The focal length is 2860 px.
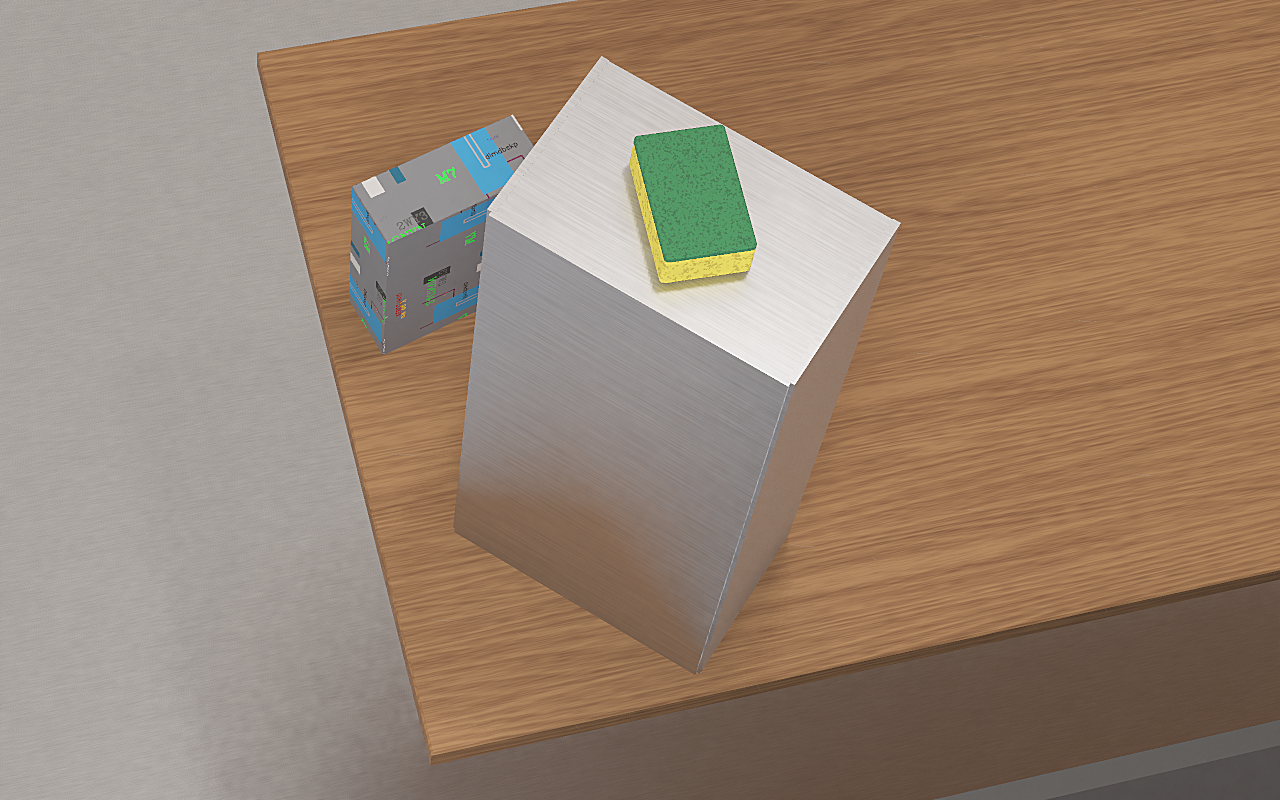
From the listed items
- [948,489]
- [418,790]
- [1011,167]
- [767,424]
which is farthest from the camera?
[418,790]

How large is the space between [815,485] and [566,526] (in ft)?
1.004

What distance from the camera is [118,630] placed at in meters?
3.389

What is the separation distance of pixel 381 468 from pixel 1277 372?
34.49 inches

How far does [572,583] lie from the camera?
2564mm

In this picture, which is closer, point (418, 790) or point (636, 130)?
point (636, 130)

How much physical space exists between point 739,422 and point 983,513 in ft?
1.921

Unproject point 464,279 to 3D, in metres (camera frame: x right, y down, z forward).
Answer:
(-0.163, -0.112, 2.650)

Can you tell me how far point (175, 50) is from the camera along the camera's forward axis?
376.6cm

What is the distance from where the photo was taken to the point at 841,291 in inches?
83.30

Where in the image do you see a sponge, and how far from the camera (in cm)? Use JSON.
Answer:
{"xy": [692, 203], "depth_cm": 209.3}

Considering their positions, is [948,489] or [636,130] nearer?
[636,130]

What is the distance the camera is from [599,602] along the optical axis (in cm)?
256.4

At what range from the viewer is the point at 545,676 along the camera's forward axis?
100.84 inches

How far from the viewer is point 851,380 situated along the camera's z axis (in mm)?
2731

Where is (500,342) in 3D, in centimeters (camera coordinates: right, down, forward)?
(-11.1, -4.6, 226.7)

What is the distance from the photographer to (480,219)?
8.415 ft

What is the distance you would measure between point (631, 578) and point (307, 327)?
3.974 ft
